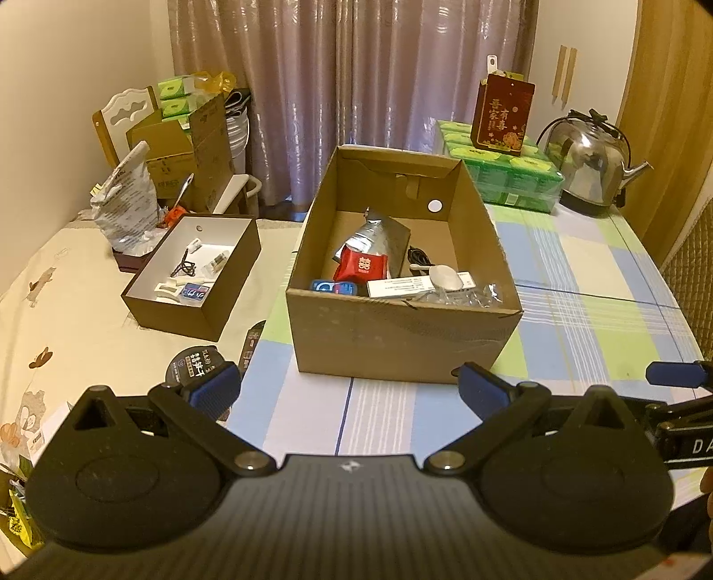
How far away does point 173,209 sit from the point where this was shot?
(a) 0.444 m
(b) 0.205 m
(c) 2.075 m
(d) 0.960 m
d
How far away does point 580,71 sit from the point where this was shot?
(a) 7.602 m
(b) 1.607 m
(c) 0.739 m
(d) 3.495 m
c
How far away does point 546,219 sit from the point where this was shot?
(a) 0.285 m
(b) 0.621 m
b
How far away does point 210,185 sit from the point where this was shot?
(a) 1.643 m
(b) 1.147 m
b
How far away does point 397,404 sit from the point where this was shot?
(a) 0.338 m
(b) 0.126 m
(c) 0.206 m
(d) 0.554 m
a
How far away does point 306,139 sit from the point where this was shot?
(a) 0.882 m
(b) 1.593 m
b
